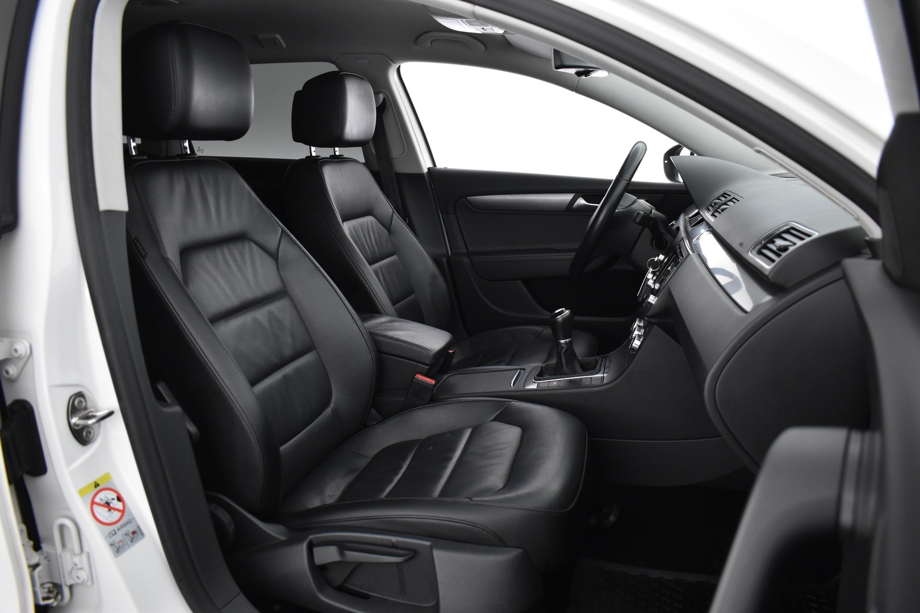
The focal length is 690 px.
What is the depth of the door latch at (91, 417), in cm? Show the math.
Edges: (110, 409), (83, 445)
Actual size ≈ 6.1 cm
Apparent size = √((110 − 83)² + (445 − 409)²) = 45 px
Distance from the camera = focal length × actual size / apparent size = 690 × 6.1 / 45 = 93.5 cm
